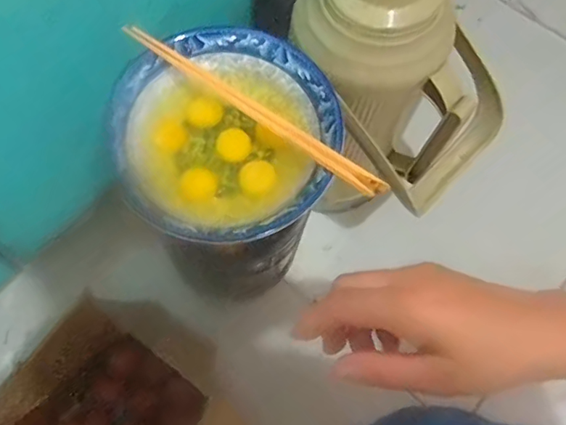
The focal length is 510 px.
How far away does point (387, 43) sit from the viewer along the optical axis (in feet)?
1.451

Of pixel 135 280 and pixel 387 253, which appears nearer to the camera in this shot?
pixel 135 280

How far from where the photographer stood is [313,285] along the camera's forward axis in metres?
0.741

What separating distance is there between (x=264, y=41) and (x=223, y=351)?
1.462 ft

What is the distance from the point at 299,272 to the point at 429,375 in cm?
45.8

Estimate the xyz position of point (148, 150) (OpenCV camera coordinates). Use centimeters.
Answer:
(-10.9, -5.0, 40.5)

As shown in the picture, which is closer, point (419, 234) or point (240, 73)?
point (240, 73)

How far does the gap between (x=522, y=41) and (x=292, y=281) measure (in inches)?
22.06

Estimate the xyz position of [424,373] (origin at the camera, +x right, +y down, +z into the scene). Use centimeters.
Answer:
(7.3, 8.4, 28.1)

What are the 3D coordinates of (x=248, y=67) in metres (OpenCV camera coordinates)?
(-0.030, -0.123, 0.434)

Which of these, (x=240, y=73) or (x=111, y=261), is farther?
(x=111, y=261)

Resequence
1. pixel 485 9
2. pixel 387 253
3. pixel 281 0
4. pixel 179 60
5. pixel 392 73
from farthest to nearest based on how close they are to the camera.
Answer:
pixel 485 9, pixel 387 253, pixel 281 0, pixel 392 73, pixel 179 60

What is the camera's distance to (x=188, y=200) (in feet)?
1.317

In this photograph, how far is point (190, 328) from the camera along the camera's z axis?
0.705 metres

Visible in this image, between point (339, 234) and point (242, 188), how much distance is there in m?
0.348

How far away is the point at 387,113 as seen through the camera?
49.2cm

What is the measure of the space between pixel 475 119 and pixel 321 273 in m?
0.294

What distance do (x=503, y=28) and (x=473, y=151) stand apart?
0.413 m

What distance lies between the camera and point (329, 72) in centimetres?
46.7

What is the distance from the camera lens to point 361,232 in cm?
74.7

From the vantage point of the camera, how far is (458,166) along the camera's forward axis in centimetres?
61.0

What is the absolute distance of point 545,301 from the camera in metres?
0.303

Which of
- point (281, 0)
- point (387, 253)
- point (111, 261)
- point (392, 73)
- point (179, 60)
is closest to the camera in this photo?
point (179, 60)
